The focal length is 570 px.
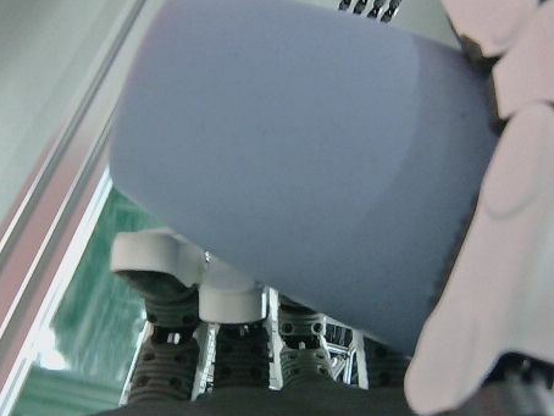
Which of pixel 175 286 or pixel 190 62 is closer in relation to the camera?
pixel 190 62

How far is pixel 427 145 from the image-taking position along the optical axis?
99 millimetres

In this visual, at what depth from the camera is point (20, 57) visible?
584 mm

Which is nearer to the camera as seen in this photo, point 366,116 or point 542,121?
point 542,121

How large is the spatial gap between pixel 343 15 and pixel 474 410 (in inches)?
2.92

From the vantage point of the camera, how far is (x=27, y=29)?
1.926 ft

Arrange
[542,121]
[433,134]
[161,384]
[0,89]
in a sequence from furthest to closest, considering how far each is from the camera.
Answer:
[0,89] → [161,384] → [433,134] → [542,121]

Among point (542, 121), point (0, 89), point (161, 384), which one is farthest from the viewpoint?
point (0, 89)

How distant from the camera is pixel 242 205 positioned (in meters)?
0.11

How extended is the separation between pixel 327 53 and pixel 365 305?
47 mm

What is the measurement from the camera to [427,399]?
7.3 centimetres

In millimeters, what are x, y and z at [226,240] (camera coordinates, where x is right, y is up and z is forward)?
(-10, -6, 111)

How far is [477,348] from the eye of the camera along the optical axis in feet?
0.23

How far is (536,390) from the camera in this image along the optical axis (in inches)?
2.59

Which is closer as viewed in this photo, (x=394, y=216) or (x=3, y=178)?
(x=394, y=216)

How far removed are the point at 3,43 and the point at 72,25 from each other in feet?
0.51

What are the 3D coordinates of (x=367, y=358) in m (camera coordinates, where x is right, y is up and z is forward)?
(0.023, -0.039, 0.145)

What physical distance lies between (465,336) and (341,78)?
5.1 centimetres

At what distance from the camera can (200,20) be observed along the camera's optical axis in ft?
0.36

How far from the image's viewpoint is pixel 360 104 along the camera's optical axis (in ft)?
0.33

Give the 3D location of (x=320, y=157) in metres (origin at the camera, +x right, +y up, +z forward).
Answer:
(0.008, 0.009, 0.101)

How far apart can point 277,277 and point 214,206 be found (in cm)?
1.9
